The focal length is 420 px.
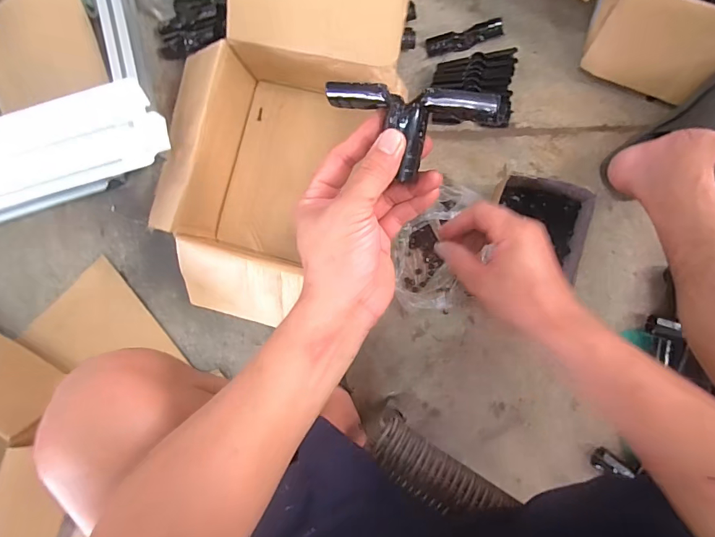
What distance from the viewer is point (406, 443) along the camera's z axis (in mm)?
517

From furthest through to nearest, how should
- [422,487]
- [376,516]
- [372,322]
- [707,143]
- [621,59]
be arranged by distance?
[621,59] → [707,143] → [422,487] → [376,516] → [372,322]

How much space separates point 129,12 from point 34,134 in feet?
0.81

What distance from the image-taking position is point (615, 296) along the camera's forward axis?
68.0cm

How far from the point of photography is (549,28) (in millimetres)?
716

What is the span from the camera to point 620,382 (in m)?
0.33

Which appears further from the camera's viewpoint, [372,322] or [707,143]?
[707,143]

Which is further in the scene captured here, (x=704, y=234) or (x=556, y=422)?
(x=556, y=422)

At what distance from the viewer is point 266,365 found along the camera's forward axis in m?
0.28

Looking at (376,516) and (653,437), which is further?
(376,516)

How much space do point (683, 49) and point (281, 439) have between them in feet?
2.42

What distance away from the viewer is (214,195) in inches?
28.59

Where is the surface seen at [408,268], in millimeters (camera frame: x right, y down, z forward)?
(87, 1, 715)

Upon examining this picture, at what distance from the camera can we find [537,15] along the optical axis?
0.72m

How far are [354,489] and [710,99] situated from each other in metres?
0.71

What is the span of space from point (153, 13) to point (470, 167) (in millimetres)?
667

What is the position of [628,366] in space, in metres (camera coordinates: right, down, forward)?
(0.211, 0.077, 0.327)

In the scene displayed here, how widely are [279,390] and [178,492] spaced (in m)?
0.09

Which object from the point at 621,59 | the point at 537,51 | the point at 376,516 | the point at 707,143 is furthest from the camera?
the point at 537,51

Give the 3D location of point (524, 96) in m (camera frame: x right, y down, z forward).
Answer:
(0.284, -0.294, 0.713)

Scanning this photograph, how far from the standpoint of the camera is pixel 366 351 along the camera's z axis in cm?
72.2

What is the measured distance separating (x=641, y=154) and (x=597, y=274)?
19.2 cm

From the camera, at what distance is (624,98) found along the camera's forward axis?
702mm
